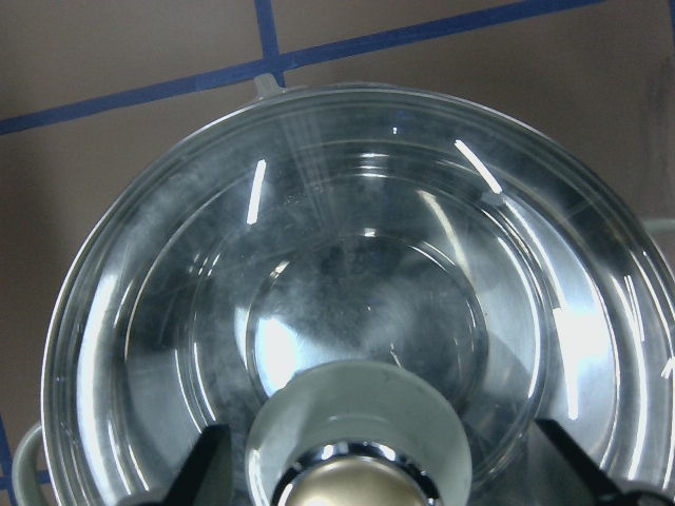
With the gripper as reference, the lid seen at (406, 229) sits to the right.
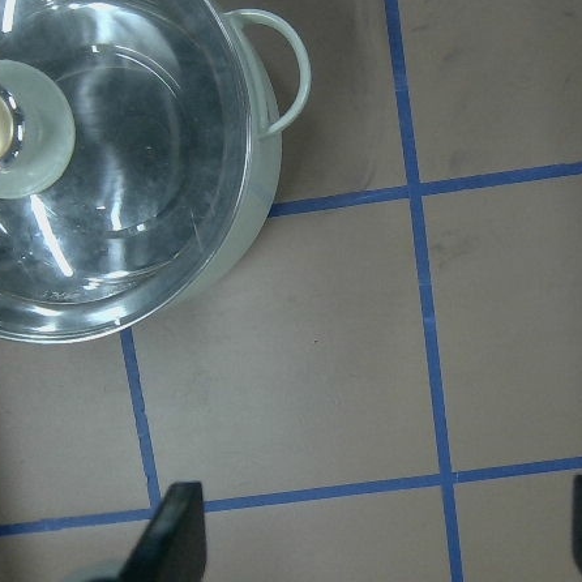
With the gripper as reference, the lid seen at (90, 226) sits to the left.
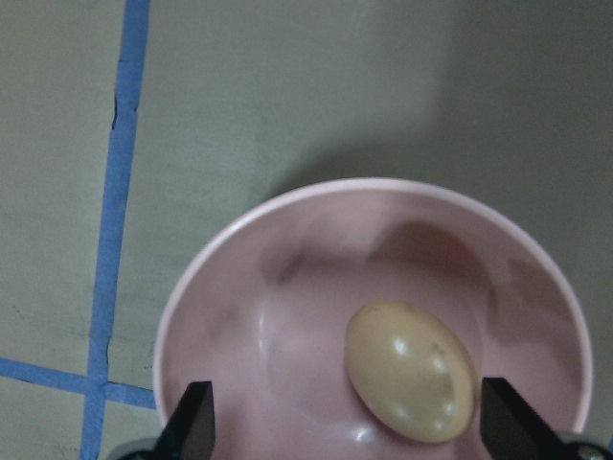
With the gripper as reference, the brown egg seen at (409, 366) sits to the right.
